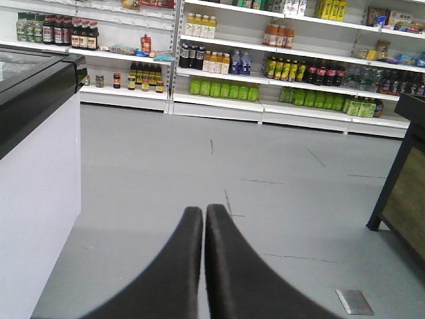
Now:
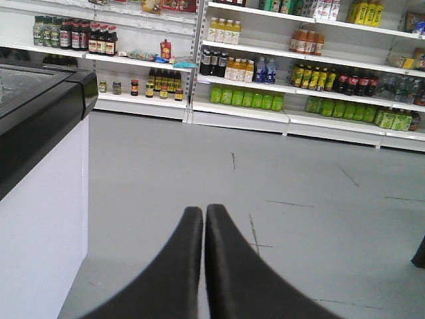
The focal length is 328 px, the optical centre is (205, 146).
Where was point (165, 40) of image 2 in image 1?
[145, 35]
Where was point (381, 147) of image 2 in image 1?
[348, 132]
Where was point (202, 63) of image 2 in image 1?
[181, 56]
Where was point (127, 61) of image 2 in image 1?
[109, 55]
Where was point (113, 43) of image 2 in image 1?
[95, 38]
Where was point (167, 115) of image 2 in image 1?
[149, 106]
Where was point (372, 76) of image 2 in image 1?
[339, 67]
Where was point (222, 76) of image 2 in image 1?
[200, 68]
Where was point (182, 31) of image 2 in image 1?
[161, 26]
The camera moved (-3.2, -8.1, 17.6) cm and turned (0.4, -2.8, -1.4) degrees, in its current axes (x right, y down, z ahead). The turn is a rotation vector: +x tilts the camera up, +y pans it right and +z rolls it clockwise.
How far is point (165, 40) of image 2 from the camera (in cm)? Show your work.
Same point in image 1: (145, 35)
Lens distortion: small
Corrected for the turn = (145, 35) rotated by (-0.4, 2.8, 1.4) degrees = (164, 37)
Disparity in y = 37 − 40 = -3 px, too small to triangulate
Depth by eye ≈ 297.6 cm
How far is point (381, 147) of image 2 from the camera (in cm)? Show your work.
Same point in image 1: (348, 132)
Lens distortion: small
Corrected for the turn = (348, 132) rotated by (-0.4, 2.8, 1.4) degrees = (368, 138)
Disparity in x = 368 − 381 = -13 px
Pixels from centre = 368 − 205 = 163 px
Depth = (focal length × move right − pixels from centre × move ahead) / disparity = (328 × (-3.2) − 163 × 17.6) / (-13) = (-1049.6 − 2868.8) / (-13) = -3918.4 / (-13) = 301.4 cm
